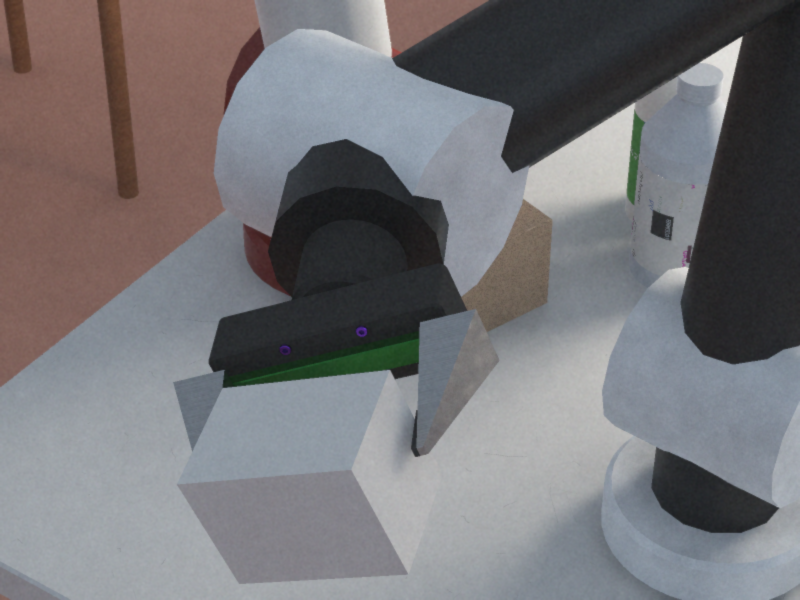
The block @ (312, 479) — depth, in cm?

67.3 cm

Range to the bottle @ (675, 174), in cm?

124.7 cm

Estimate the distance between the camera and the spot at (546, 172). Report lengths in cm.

142.7 cm

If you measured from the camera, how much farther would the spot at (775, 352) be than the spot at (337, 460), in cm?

33.3 cm

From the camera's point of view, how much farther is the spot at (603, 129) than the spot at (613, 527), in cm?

37.8 cm

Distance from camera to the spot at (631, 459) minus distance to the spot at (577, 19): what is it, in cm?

27.2 cm

